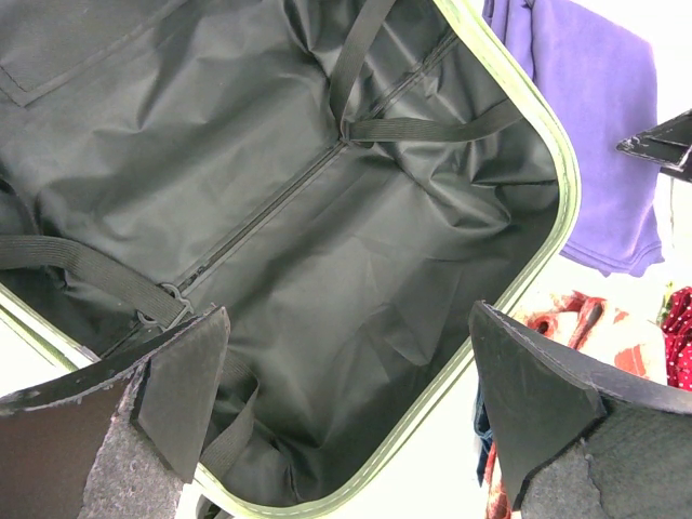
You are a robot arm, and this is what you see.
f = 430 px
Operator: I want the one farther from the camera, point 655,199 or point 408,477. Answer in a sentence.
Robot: Point 655,199 sits farther back.
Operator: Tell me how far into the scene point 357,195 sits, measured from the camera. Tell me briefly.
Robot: Around 0.421 m.
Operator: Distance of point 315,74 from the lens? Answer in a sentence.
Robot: Point 315,74 sits about 0.407 m away.
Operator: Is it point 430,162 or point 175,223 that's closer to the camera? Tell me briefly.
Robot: Going with point 175,223.
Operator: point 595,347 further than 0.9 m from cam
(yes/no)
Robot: No.
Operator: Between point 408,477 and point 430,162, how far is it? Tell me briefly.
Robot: Looks like 0.320 m.
